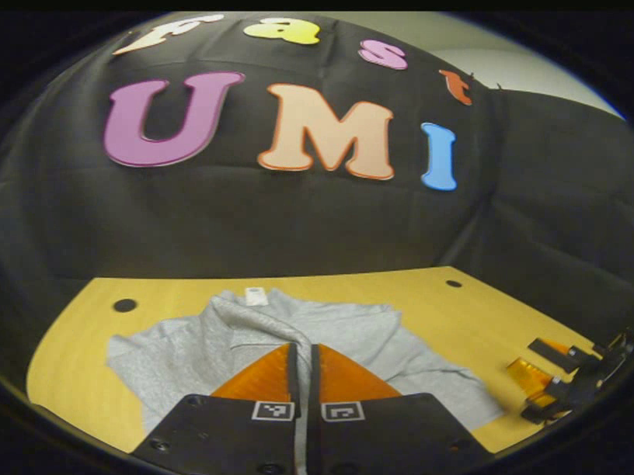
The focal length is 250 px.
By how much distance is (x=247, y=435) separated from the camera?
0.043 meters

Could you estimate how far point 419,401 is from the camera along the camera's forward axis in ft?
0.194

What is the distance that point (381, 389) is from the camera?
0.076 meters

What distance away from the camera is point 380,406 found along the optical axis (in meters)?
0.059

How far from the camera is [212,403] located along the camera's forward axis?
0.184ft

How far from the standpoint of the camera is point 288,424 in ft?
0.164

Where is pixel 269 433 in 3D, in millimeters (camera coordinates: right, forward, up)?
(-12, 45, -59)

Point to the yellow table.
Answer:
(457, 310)

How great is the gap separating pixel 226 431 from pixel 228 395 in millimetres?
26

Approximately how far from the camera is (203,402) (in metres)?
0.056

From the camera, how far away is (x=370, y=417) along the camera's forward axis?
0.176ft

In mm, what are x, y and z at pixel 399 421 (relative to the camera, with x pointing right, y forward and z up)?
(25, 50, -60)

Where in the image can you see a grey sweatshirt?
(356, 342)
